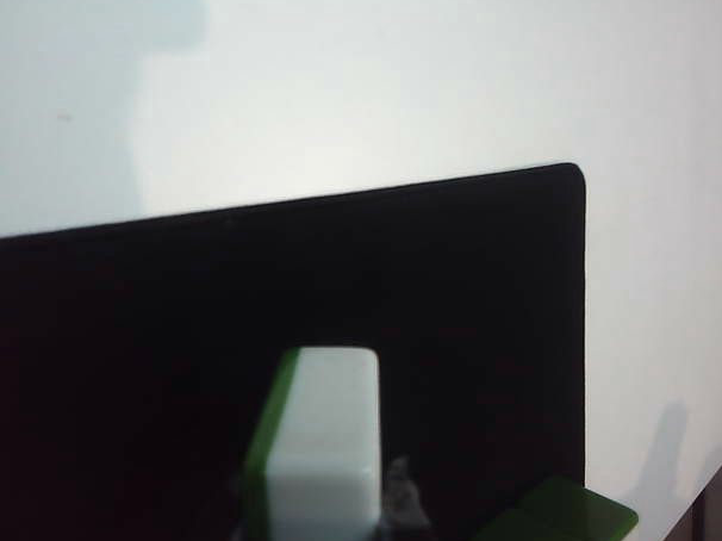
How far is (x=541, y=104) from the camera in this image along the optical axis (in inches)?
9.43

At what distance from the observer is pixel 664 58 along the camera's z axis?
1.015ft

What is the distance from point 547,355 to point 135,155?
0.669 ft

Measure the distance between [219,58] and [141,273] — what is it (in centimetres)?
6.0

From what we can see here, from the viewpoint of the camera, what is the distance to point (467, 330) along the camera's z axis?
0.219 meters

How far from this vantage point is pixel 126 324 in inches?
5.29

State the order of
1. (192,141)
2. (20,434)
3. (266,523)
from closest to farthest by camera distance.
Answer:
(266,523), (20,434), (192,141)

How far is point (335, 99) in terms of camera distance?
0.170 metres

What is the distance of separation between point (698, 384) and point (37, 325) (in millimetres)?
439

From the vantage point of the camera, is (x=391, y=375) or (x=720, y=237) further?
(x=720, y=237)

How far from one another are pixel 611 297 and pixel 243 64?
0.240 m

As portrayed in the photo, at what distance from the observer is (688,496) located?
420 millimetres

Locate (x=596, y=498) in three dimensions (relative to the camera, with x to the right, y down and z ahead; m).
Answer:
(0.109, 0.106, 0.250)

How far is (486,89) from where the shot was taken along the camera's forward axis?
0.705 feet

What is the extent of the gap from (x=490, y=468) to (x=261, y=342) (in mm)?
136

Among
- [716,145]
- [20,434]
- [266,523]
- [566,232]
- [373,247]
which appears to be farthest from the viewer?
[716,145]

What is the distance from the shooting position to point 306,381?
0.378 ft

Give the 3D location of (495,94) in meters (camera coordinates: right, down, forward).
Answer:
(0.054, -0.071, 0.218)

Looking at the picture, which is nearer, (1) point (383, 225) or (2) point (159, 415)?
(2) point (159, 415)

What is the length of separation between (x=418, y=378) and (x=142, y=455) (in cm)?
10.0

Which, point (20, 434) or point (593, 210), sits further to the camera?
point (593, 210)

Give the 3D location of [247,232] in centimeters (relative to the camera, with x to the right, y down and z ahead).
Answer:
(-3.2, -1.1, 15.2)

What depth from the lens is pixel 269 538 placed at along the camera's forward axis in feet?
0.309
